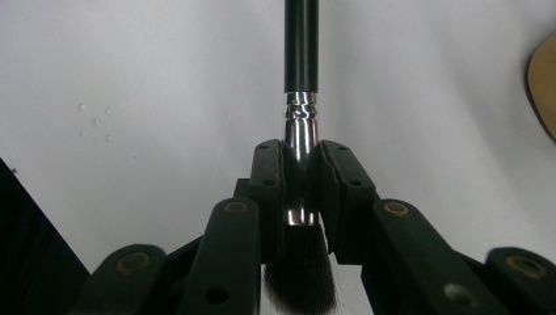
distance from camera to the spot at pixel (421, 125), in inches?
About 6.5 in.
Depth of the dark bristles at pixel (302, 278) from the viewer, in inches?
About 3.3 in.
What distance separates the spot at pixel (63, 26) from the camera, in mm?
About 152 mm.
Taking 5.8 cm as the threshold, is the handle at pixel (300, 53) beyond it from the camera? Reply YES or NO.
YES.
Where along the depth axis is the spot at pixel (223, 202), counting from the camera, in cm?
About 7.3 cm.
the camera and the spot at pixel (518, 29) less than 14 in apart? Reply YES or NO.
YES.
